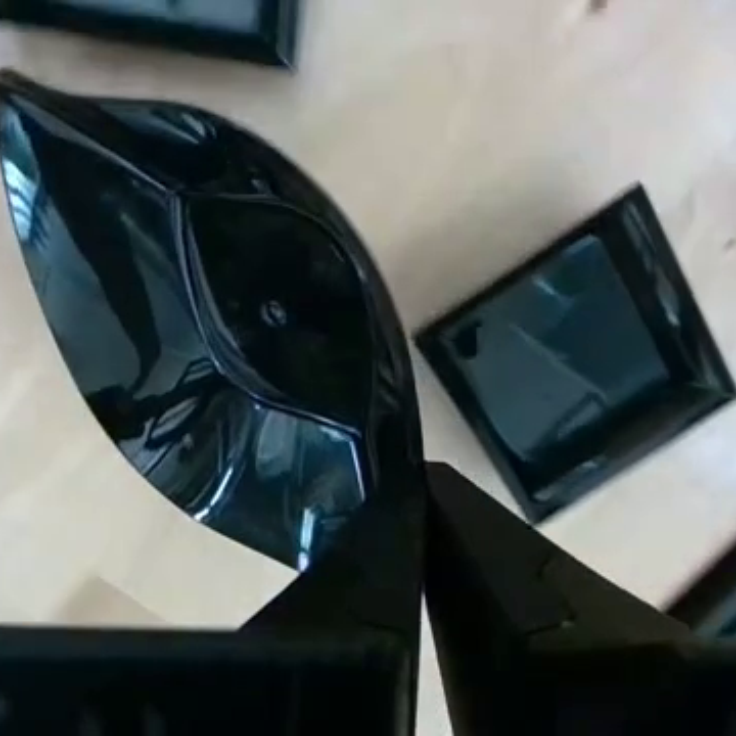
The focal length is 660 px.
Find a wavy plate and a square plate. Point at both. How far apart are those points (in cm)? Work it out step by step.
Wavy plate: pixel (219, 326), depth: about 11.9 cm
Square plate: pixel (573, 350), depth: about 16.9 cm
Offset in the image plane: about 8.2 cm
Depth offset = 16.9 - 11.9 = 5.0 cm
Distance = sqrt(offset in the image plane^2 + depth offset^2) = sqrt(8.2^2 + 5.0^2) = 9.6 cm
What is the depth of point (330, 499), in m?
0.117
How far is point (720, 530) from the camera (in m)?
0.201
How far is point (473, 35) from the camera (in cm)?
15.2
